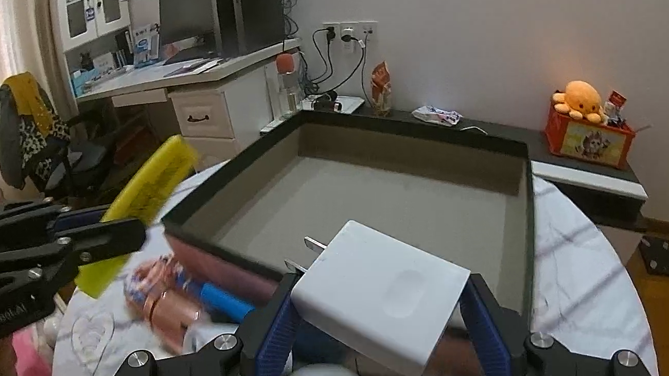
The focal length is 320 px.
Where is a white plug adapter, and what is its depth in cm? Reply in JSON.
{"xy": [381, 295], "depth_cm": 9.5}
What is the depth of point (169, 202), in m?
0.323
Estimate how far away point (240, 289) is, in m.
0.206
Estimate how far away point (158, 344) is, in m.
0.179
